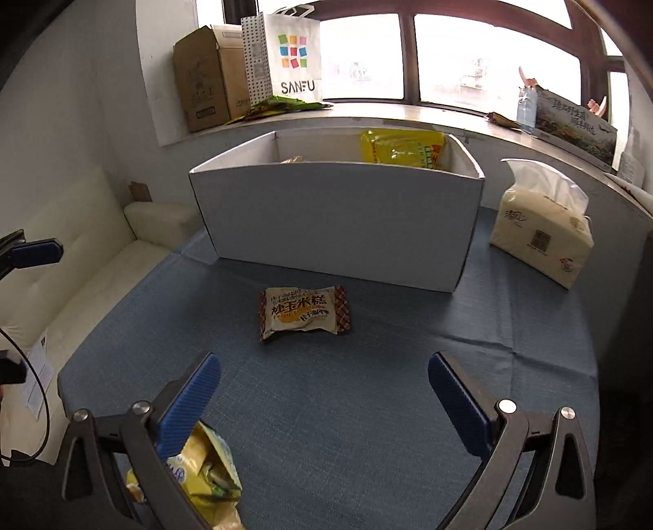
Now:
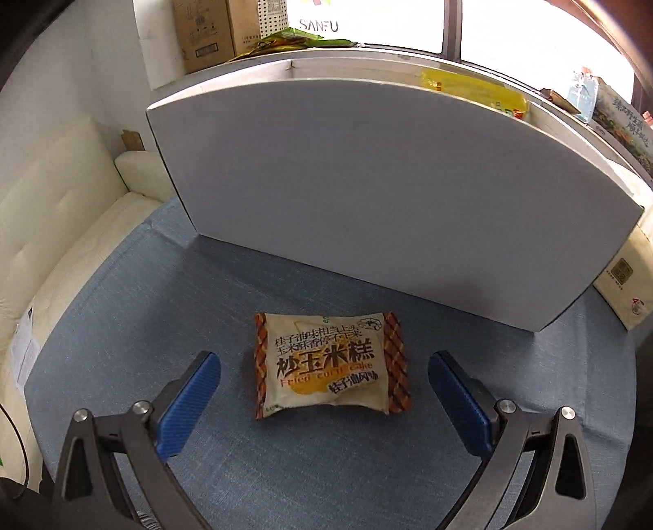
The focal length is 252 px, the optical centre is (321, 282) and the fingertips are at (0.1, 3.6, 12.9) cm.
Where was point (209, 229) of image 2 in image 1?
[227, 253]
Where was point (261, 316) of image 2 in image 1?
[263, 292]
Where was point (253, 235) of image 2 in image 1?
[257, 252]
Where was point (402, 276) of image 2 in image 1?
[353, 268]
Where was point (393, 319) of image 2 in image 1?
[341, 289]
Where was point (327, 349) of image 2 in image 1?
[299, 299]
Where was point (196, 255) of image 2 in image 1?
[219, 268]
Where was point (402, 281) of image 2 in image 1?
[353, 271]
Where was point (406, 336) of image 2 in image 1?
[351, 298]
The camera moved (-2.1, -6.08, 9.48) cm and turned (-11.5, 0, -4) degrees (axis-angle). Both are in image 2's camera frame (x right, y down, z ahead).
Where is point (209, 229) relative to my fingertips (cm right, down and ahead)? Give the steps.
In image 1: (227, 253)
Lens distortion: small
With the camera's turn undone = (227, 253) rotated by (11.5, 0, 4) degrees = (227, 193)
Shift in y = 193 - 229 = -36 px
Pixels from centre = 193 - 282 = -89 px
Depth = (focal length * move down - pixels from centre * move ahead) / shift = (252 * (-6.08) - (-89) * 9.48) / (-36) = (-1532.16 - (-843.72)) / (-36) = -688.44 / (-36) = 19.1 cm
Right of the camera: about -9.3 cm
Down from the camera: about -4.3 cm
From the fingertips = (right, down, depth) - fingertips = (-9.3, -4.3, 19.1) - (0.1, 3.6, 12.9) = (-9.4, -7.9, 6.2) cm
Would the fingertips close on that exact spot? no
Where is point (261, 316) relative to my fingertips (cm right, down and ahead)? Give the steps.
In image 1: (263, 292)
Lens distortion: small
With the camera's turn undone = (263, 292) rotated by (11.5, 0, 4) degrees = (263, 237)
Shift in y = 237 - 316 = -79 px
Pixels from centre = 237 - 282 = -45 px
Depth = (focal length * move down - pixels from centre * move ahead) / shift = (252 * (-6.08) - (-45) * 9.48) / (-79) = (-1532.16 - (-426.6)) / (-79) = -1105.56 / (-79) = 14.0 cm
Right of the camera: about -3.4 cm
Down from the camera: about 2.0 cm
From the fingertips = (right, down, depth) - fingertips = (-3.4, 2.0, 14.0) - (0.1, 3.6, 12.9) = (-3.5, -1.6, 1.1) cm
Would the fingertips close on that exact spot? maybe
